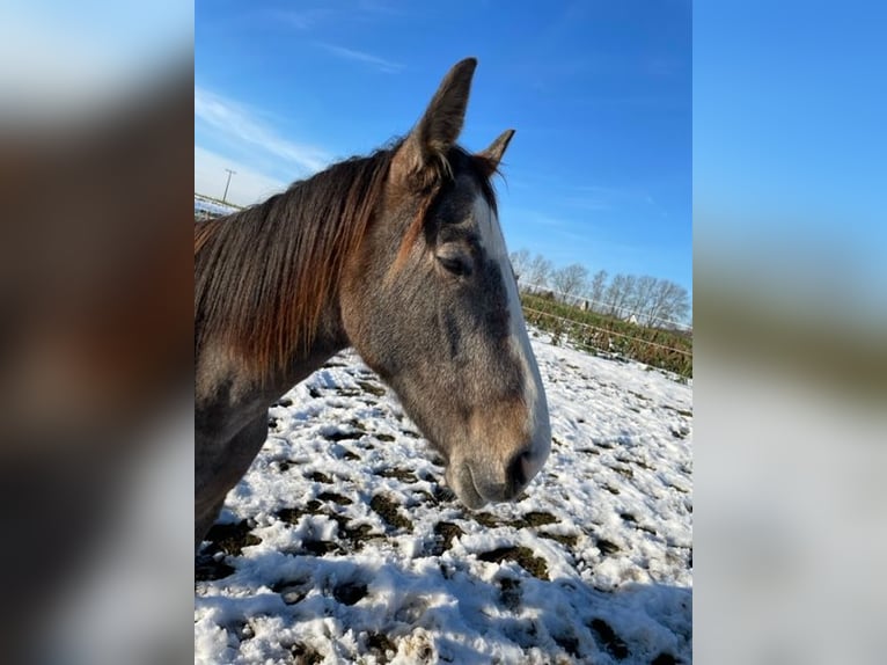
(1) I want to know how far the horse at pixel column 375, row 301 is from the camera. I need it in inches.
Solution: 45.5 inches.
